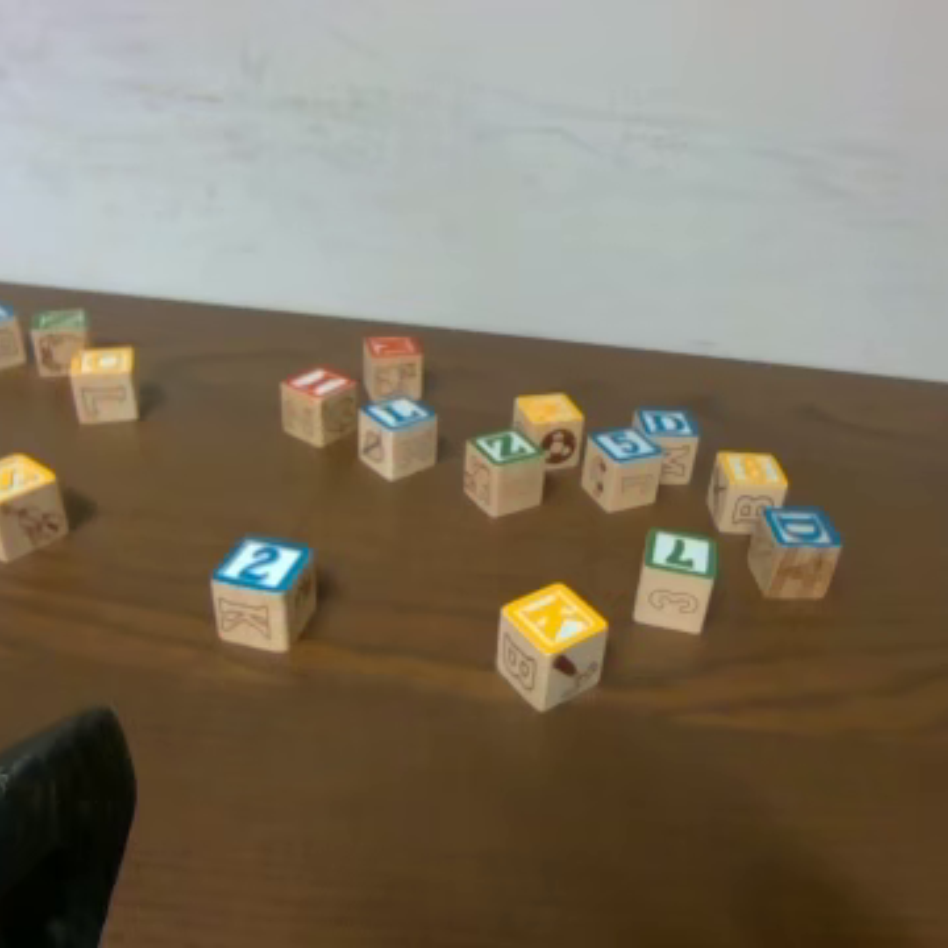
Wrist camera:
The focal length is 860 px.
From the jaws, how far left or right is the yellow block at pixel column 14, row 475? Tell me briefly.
Looks like 23.1 centimetres left.
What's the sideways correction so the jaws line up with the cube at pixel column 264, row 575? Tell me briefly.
11.1 centimetres left or so.
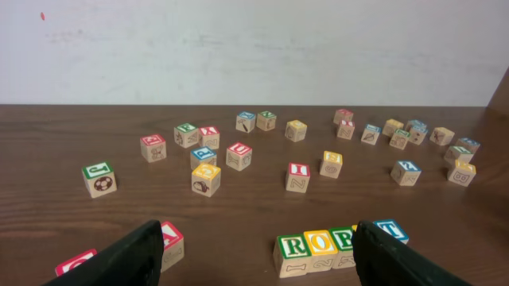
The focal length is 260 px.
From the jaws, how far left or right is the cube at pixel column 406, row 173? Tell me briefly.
Looks like 24.0 centimetres right.
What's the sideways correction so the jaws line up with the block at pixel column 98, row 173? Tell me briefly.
19.7 centimetres left or so.
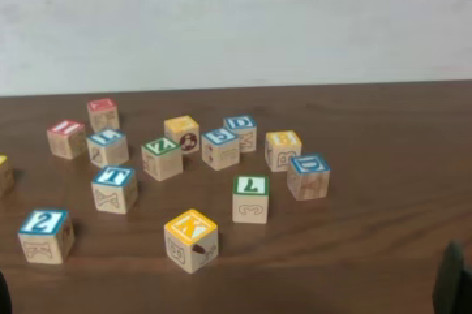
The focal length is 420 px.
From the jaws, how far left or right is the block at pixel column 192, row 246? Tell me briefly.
Looks like 2.0 centimetres left.
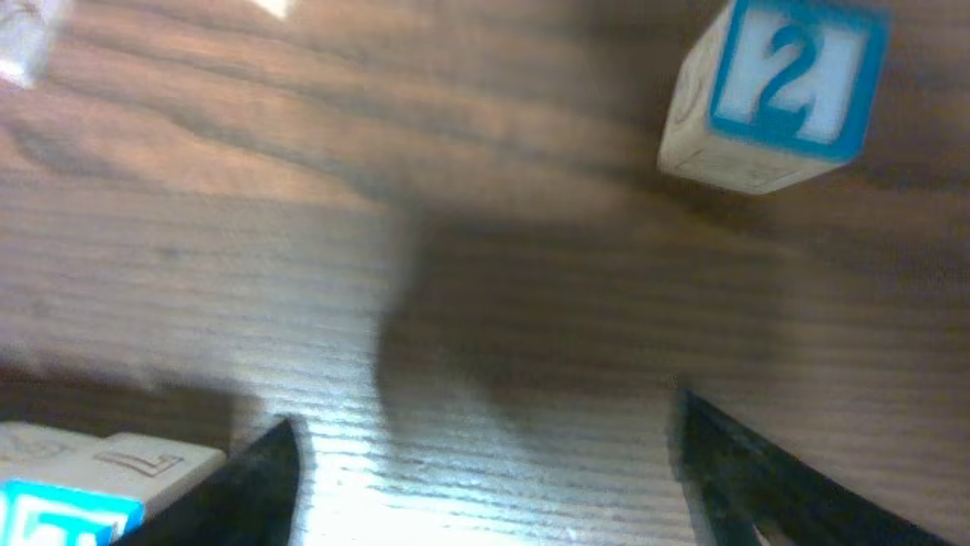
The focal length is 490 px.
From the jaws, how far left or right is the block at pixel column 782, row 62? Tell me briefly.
Looks like 5.9 centimetres right.
